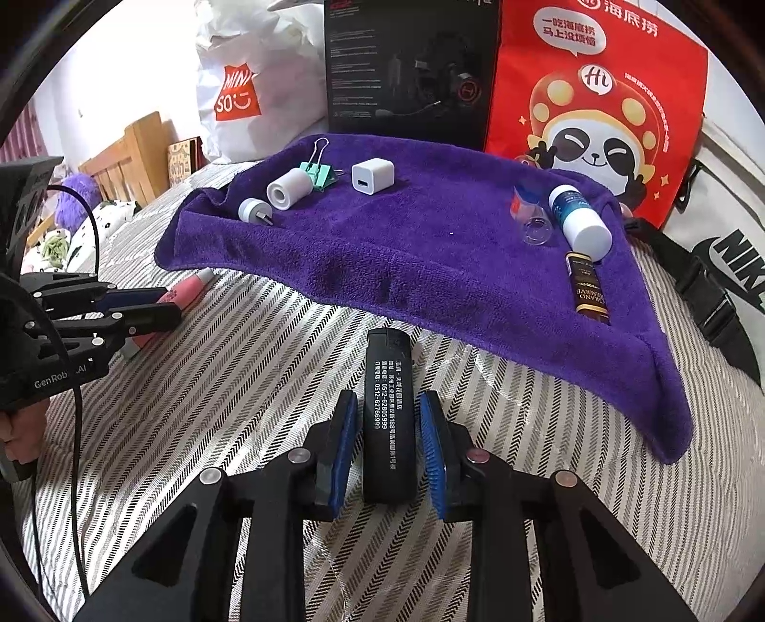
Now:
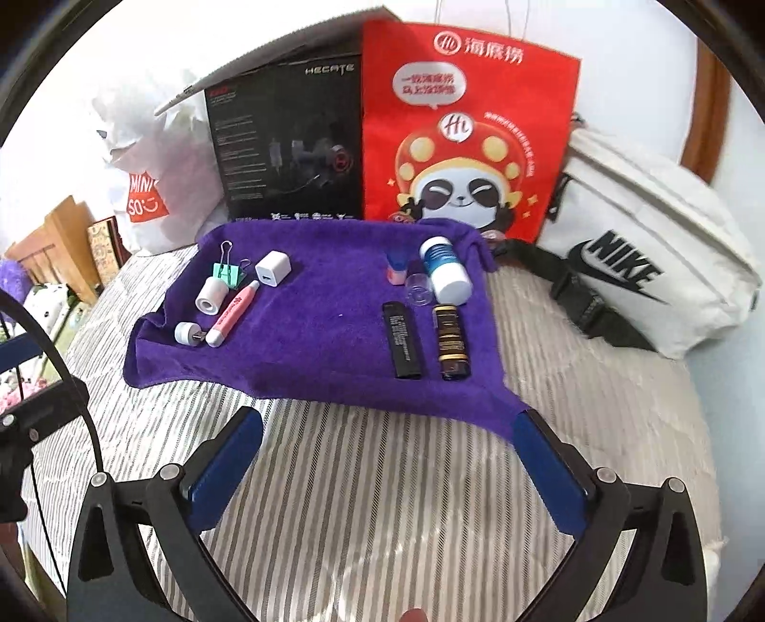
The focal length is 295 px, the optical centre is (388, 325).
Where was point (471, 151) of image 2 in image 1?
[610, 107]
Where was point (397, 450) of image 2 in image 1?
[509, 419]
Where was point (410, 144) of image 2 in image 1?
[547, 84]
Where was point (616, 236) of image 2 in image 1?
[743, 237]
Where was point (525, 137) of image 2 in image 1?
[662, 109]
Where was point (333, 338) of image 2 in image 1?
[439, 254]
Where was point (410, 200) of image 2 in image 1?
[541, 144]
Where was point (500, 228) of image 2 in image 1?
[630, 203]
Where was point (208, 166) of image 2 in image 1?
[314, 79]
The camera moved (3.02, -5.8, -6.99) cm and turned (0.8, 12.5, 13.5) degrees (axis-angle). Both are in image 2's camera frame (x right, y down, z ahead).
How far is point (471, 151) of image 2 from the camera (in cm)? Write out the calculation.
Match in image 1: (610, 107)
Lens distortion: too large to triangulate
Depth by eye ≈ 27.0 cm
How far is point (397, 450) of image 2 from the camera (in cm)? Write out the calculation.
Match in image 1: (509, 419)
Lens distortion: too large to triangulate
Depth by eye ≈ 20.2 cm
